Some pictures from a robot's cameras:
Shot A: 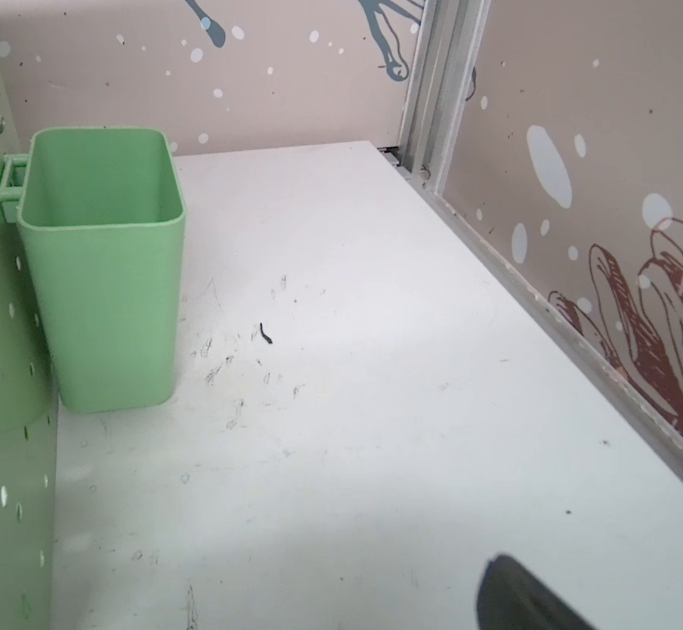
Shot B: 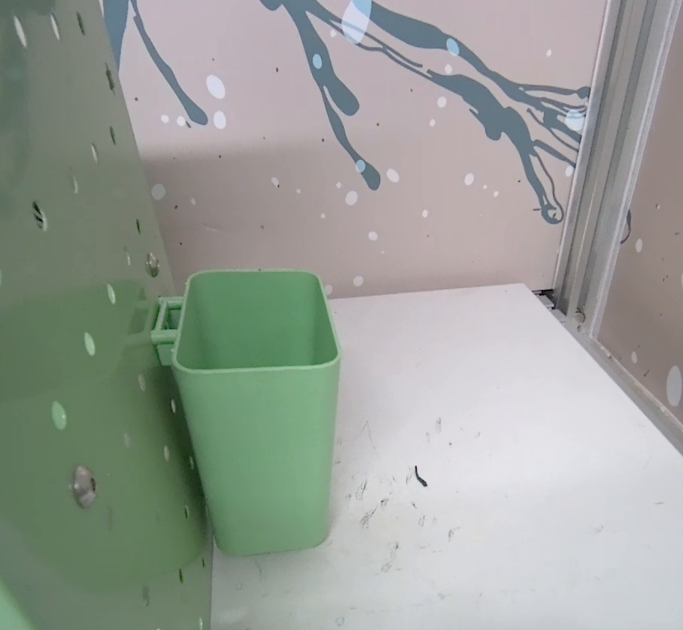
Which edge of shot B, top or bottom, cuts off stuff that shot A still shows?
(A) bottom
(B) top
A
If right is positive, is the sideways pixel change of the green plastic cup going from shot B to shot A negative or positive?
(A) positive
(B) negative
B
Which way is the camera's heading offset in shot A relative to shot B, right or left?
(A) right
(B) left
A
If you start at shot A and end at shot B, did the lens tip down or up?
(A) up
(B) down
A
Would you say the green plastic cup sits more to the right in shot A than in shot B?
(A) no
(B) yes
A
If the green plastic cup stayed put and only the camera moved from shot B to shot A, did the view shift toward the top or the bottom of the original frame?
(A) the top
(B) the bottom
B
